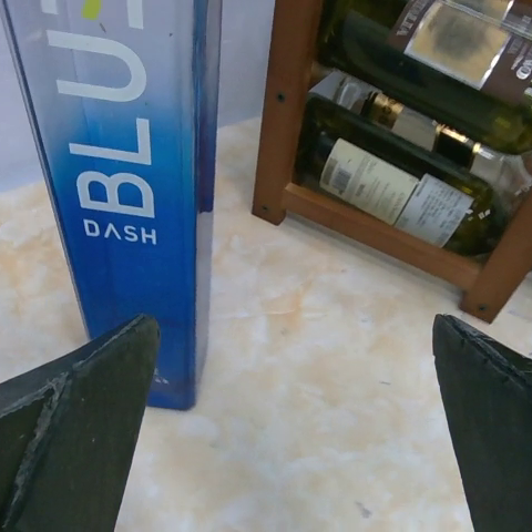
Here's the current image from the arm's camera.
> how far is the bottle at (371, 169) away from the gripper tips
roughly 287 millimeters
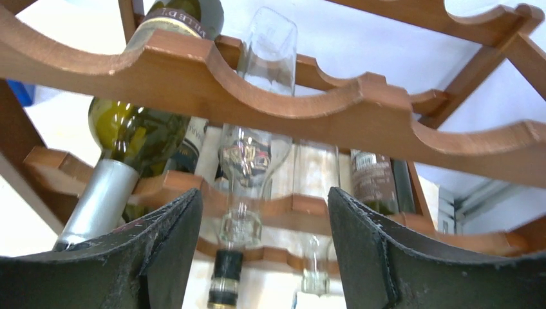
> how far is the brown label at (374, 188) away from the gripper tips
roughly 240 millimeters
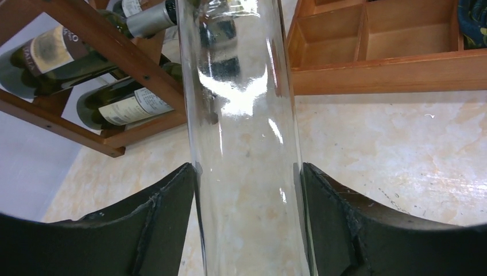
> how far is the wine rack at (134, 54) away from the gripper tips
roughly 203 millimeters
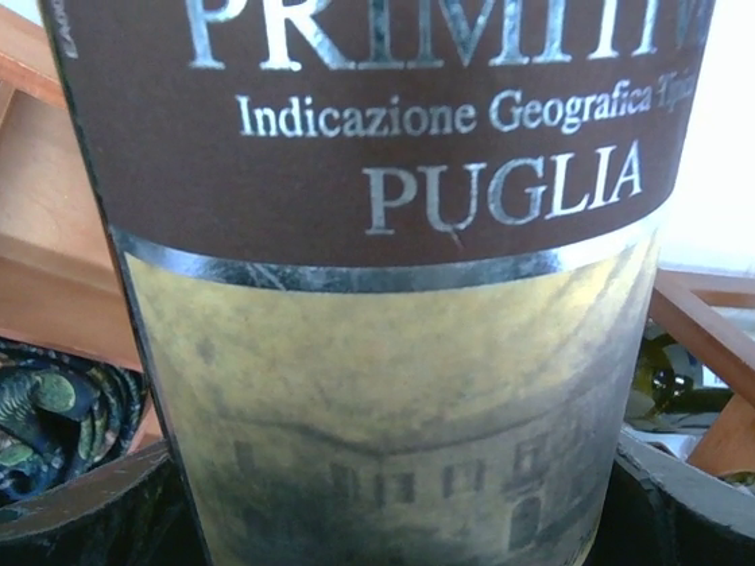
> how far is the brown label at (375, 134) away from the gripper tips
roughly 107 millimeters
